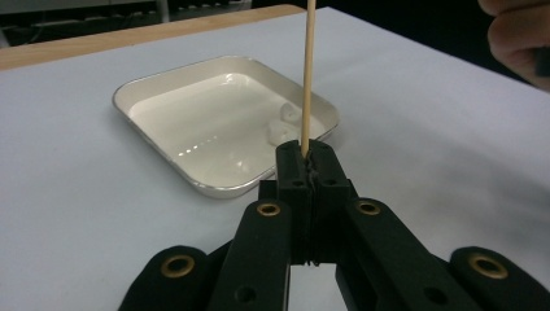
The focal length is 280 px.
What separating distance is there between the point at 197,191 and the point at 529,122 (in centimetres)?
38.3

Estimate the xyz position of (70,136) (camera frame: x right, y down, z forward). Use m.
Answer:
(-0.156, -0.015, 0.213)

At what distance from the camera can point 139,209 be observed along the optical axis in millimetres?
176

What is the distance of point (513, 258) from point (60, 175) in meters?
0.307

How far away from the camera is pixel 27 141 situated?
0.668ft

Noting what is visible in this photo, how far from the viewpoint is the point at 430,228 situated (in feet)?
0.642

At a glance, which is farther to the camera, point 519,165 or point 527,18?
point 519,165

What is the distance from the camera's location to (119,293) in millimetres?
140

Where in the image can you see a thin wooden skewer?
[308,71]

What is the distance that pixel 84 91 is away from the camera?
25.6 cm

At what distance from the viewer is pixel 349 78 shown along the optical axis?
345mm

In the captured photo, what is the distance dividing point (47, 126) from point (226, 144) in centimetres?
13.9

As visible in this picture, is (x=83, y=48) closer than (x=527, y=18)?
No

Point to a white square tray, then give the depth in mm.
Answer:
(195, 185), 177 mm

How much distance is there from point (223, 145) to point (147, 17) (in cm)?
206.8

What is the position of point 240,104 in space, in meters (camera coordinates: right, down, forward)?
(-0.033, -0.050, 0.272)

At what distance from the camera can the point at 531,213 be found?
8.67 inches

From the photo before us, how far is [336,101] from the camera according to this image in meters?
0.301

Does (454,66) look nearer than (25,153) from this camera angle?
No
